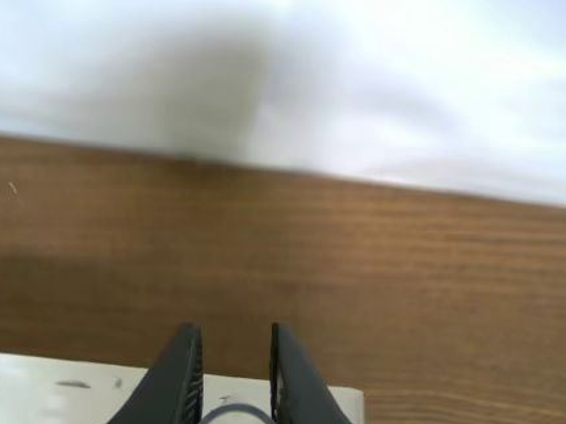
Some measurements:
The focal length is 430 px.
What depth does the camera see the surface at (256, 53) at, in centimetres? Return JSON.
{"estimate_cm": 21.5}
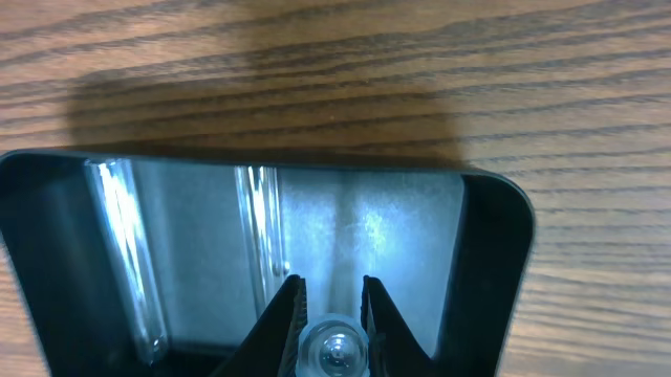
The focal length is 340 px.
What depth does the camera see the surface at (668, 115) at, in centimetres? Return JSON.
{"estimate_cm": 13.6}
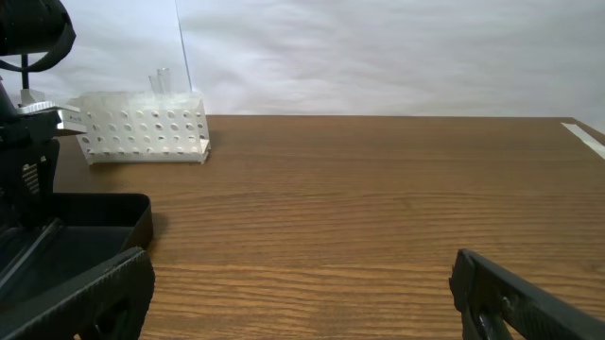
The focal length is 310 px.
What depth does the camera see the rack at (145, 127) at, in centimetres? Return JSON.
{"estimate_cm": 44.7}
